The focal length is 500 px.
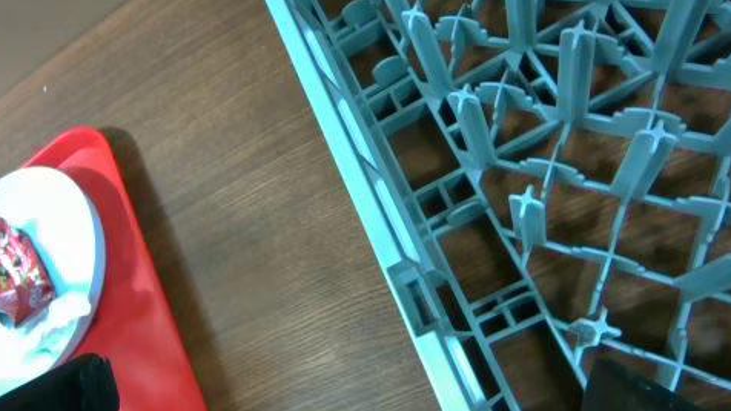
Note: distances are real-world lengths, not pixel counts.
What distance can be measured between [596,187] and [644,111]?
0.043m

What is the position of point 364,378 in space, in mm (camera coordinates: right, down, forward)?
(-1, 101, 293)

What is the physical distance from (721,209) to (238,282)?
0.273 m

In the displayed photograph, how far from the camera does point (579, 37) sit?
0.203 m

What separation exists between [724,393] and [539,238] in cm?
10.6

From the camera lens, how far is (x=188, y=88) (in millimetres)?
398

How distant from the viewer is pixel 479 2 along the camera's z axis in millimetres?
315

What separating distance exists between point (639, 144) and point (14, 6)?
48.7 centimetres

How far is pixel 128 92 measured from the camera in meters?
0.421

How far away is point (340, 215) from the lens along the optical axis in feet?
1.064

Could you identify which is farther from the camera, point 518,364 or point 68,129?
point 68,129

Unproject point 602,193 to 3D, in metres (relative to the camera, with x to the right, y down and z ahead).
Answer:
(0.128, -0.006, 0.272)

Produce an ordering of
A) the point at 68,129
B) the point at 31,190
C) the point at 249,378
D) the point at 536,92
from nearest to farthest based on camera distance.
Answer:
the point at 536,92 → the point at 249,378 → the point at 31,190 → the point at 68,129

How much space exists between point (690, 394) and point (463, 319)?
0.355ft

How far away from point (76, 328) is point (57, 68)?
0.877 ft

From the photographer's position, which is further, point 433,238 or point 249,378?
point 249,378

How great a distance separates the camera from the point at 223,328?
0.332 metres

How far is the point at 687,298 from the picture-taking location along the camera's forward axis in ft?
0.764

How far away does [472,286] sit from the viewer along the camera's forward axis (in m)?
0.279

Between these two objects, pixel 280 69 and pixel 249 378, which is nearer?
pixel 249 378

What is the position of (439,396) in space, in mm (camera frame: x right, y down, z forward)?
(27, 69, 181)

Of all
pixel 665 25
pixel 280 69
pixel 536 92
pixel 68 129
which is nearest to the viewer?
pixel 665 25

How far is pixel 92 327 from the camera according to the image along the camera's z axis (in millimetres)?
366
